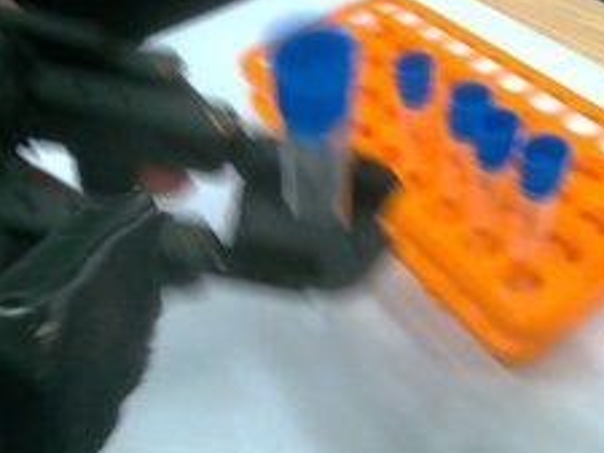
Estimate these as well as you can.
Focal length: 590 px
Prompt: Considering the location of the blue-capped tube at x=307, y=162, what displacement along the camera's left/right, up/down and forward/back would the orange rack at x=516, y=320 need to reach it? [centimeters] No need to be exact.
Response: 8 left / 6 up / 9 back

Prompt: To drag the orange rack at x=516, y=320 across to the blue cap at x=546, y=159, does it go up or down in the image?
Response: up

Prompt: In terms of width, is the blue cap at x=546, y=159 smaller than 3 cm? (yes/no)
Response: yes

